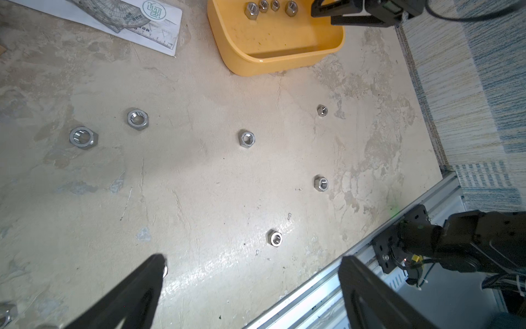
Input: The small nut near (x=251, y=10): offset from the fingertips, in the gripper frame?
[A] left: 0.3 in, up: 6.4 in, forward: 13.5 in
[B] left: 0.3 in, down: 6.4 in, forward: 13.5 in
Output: A
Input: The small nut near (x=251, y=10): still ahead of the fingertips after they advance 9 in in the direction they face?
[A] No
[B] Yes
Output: B
